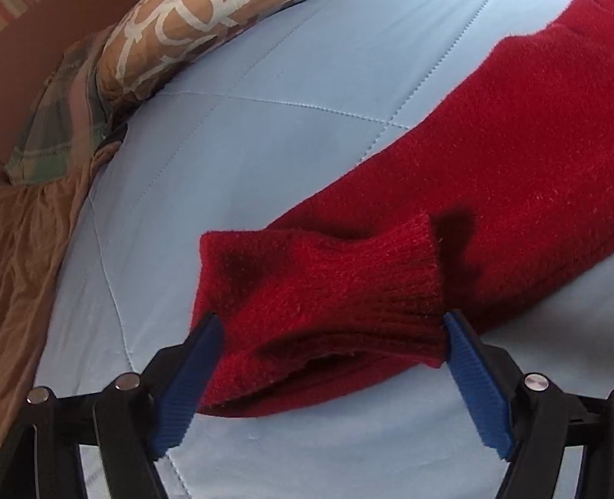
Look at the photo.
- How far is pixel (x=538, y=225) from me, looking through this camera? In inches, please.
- 4.4 in.
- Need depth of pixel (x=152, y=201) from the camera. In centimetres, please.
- 33.4 cm.
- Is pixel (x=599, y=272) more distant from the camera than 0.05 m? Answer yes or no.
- Yes.
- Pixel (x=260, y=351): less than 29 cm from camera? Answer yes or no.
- Yes.
